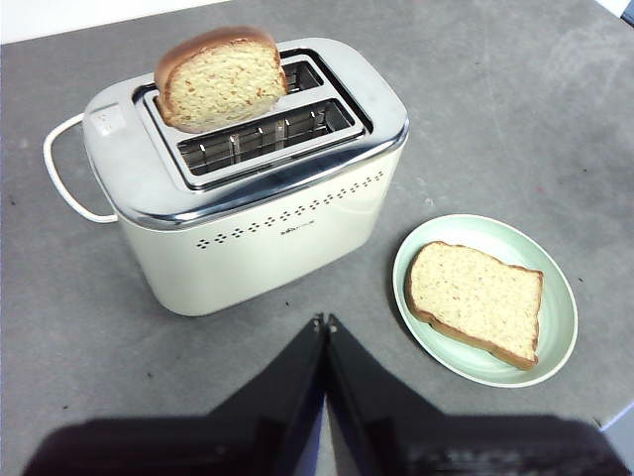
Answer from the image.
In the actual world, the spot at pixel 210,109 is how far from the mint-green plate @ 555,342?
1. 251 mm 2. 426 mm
2
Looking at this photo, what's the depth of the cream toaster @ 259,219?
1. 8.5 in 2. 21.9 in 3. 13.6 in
3
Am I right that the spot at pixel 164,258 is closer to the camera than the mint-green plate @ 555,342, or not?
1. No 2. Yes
2
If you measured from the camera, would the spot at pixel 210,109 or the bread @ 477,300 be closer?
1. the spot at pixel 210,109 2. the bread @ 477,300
1
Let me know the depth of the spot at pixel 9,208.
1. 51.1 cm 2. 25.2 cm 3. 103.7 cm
1
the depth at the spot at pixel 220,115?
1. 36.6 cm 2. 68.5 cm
1
